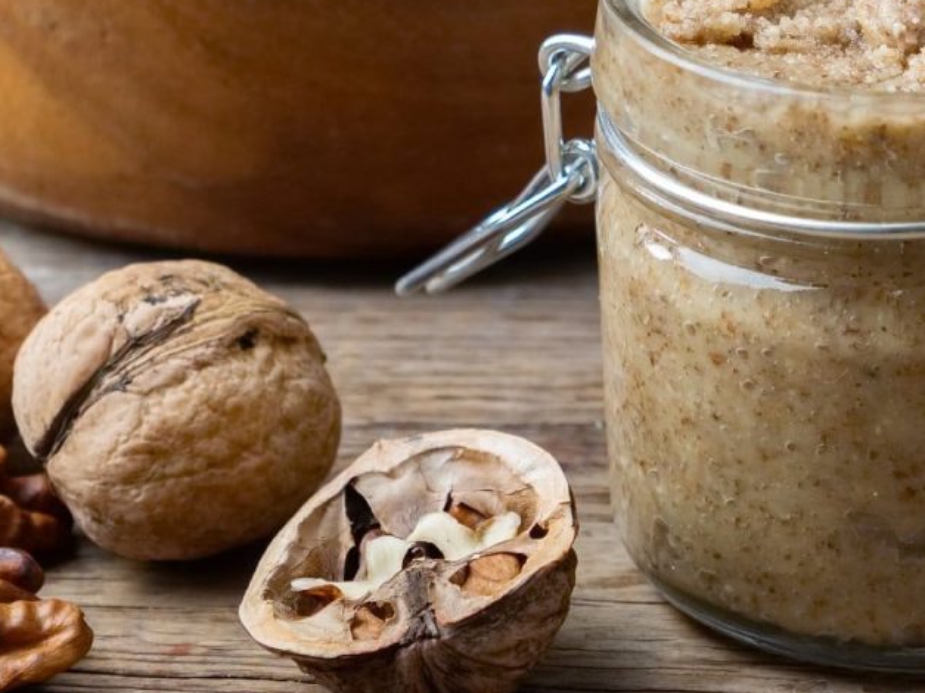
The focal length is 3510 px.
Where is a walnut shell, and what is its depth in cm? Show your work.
Position in the image: (422, 584)
Edges: (263, 645), (571, 503)
Apparent size = √((571 - 263)² + (645 - 503)²) = 339 px
Real size ≈ 3.7 cm
Depth = focal length × real size / apparent size = 3510 × 3.7 / 339 = 38.3 cm
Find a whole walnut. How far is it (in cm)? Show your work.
Position in the image: (177, 410)
Edges: (15, 364), (334, 453)
Apparent size = √((334 - 15)² + (453 - 364)²) = 331 px
Real size ≈ 3.9 cm
Depth = focal length × real size / apparent size = 3510 × 3.9 / 331 = 41.4 cm
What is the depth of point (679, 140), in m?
0.38
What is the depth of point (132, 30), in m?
0.48
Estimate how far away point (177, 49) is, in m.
0.48
